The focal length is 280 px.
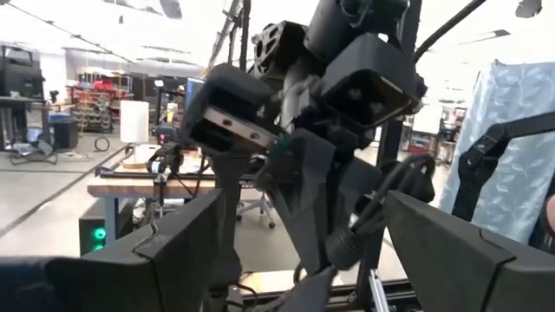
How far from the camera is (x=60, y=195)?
3.449 meters

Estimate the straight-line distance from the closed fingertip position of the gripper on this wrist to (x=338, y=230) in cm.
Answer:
4.8

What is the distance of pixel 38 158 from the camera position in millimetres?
4872

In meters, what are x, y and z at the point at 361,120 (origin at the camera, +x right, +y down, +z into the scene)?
(0.058, -0.027, 0.198)

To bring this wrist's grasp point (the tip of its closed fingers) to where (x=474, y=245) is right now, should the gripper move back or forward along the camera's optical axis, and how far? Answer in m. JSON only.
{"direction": "back", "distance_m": 0.045}

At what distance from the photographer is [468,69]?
5.217 m

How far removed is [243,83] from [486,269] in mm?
140

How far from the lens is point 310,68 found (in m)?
0.261

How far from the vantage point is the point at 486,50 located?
488.2 centimetres

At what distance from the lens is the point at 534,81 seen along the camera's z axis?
5.908ft

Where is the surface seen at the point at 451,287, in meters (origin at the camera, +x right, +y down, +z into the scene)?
(0.044, 0.033, 0.072)

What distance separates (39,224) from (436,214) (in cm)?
359.5

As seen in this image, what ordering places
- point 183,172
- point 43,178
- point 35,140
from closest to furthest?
1. point 183,172
2. point 43,178
3. point 35,140

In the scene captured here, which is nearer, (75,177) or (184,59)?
(75,177)

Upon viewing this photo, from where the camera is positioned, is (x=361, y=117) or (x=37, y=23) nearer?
(x=361, y=117)

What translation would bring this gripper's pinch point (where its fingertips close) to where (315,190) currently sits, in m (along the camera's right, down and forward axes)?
(0.011, 0.000, 0.056)

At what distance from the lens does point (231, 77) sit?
16.1 centimetres

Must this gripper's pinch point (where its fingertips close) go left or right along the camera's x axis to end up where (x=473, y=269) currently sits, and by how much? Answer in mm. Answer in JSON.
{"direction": "right", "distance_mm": 35}

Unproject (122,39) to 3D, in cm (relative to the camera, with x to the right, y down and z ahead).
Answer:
(-292.0, -222.2, 519.1)

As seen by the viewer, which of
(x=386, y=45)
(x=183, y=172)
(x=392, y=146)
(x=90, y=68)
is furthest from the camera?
(x=90, y=68)

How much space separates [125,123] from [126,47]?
4.343 m

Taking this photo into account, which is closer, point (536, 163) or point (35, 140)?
point (536, 163)

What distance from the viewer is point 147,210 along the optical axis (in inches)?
97.83

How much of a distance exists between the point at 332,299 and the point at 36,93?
641.7cm

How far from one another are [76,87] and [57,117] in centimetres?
66.2

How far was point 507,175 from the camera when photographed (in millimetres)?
1945

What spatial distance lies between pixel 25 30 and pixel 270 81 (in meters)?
6.865
